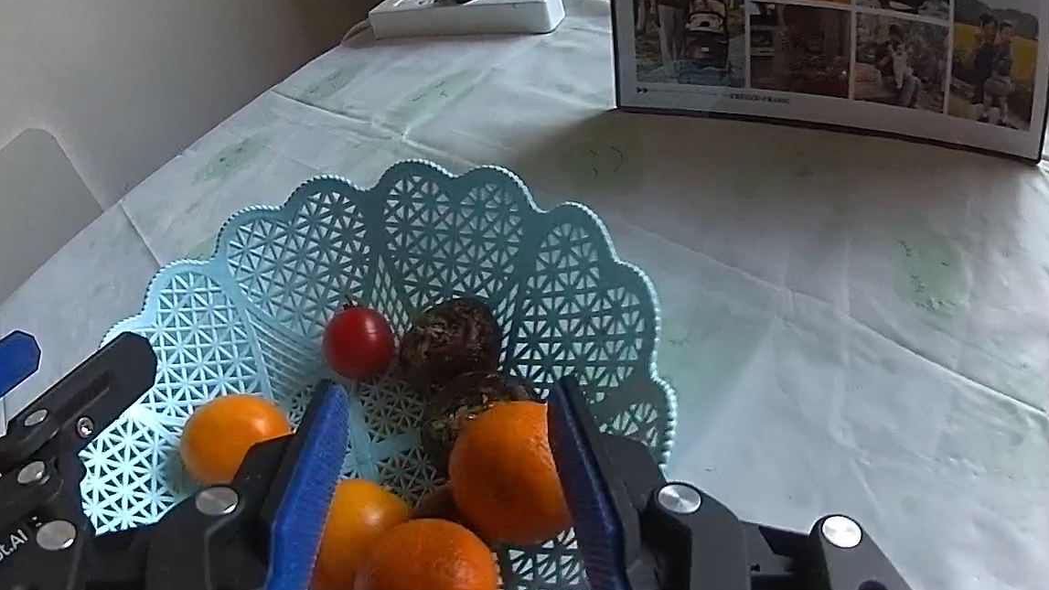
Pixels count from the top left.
Which side of the red cherry tomato at (358, 345) would you tap to send it away from the middle of the picture, left or right? -> right
Cutting the print down the middle and keeping only the left piece, would you still have most of the red cherry tomato at (358, 345)? -> yes
